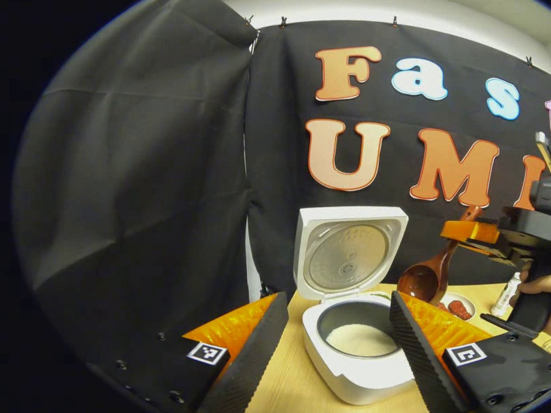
the point at (x=440, y=320) camera range: 77 mm
the point at (x=452, y=173)/the point at (x=226, y=246) closer to camera: the point at (x=452, y=173)
the point at (x=230, y=265) depth (from camera): 955 mm
the point at (x=459, y=281) vs the point at (x=173, y=96) nearer camera: the point at (x=173, y=96)
the point at (x=262, y=220) depth from viewpoint: 1043 mm
direct distance the point at (x=440, y=320)–the point at (x=262, y=220): 977 mm
the point at (x=226, y=246) → the point at (x=173, y=96) length: 685 mm
